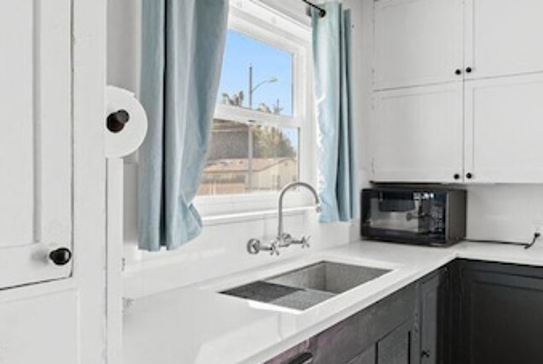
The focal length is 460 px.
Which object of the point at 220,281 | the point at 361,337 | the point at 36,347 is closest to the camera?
the point at 36,347

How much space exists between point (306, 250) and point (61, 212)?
1.62 metres

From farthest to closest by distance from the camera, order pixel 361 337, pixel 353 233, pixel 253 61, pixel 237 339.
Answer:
1. pixel 353 233
2. pixel 253 61
3. pixel 361 337
4. pixel 237 339

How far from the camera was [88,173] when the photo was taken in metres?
0.98

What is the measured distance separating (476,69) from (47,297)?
2.35 m

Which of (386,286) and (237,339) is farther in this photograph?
(386,286)

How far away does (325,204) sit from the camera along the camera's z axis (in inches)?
94.9

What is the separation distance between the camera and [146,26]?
1.56 meters

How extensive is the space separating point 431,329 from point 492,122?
118 centimetres

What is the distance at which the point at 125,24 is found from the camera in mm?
1626

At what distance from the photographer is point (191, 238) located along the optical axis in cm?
167

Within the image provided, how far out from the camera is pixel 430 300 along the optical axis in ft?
6.91

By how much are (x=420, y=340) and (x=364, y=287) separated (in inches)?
21.8

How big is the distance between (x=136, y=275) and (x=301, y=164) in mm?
1139

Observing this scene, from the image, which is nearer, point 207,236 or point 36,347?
point 36,347

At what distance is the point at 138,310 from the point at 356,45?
2.10 m

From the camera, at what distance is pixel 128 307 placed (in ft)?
4.97

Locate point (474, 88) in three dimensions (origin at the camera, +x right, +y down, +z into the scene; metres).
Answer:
(1.16, -0.53, 2.46)

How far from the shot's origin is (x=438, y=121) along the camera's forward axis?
2.60m

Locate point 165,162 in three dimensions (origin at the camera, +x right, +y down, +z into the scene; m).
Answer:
(-0.33, -0.06, 1.58)

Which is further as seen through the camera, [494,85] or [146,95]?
[494,85]

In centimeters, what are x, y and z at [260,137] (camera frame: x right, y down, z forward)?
(-4, -22, 229)

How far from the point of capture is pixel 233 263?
202cm
